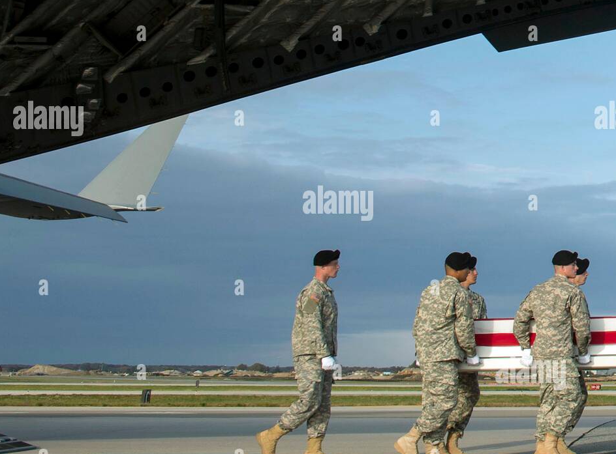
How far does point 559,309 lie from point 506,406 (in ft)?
52.3

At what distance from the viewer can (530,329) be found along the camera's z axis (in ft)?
29.7

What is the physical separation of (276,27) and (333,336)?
4229 millimetres

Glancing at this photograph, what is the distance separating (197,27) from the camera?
37.5 ft

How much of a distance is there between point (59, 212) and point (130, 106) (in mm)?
10685

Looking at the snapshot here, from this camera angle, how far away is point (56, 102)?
1157 centimetres

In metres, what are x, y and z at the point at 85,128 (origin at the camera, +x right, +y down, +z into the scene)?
(-2.88, -1.27, 11.68)

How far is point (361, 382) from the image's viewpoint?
7018cm

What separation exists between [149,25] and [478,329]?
5.48 metres

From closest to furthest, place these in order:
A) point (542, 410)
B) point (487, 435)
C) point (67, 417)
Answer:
1. point (542, 410)
2. point (487, 435)
3. point (67, 417)

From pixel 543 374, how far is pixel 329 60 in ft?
16.4

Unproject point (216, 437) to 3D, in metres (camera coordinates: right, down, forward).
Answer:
(-1.38, 3.19, 13.57)

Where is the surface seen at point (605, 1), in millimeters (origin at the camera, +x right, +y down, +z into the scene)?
(3715, -2816, 11052)

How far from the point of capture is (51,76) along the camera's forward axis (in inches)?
458

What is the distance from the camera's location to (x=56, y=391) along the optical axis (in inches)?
1626

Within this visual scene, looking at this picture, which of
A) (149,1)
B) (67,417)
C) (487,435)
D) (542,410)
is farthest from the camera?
(67,417)

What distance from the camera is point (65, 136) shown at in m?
11.7

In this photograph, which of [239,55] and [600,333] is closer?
[600,333]

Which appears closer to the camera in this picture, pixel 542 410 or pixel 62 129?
pixel 542 410

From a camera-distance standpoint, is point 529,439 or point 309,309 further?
point 529,439

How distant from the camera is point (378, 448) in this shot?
446 inches

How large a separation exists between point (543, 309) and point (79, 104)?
21.3ft

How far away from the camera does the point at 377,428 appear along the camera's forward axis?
50.5 feet
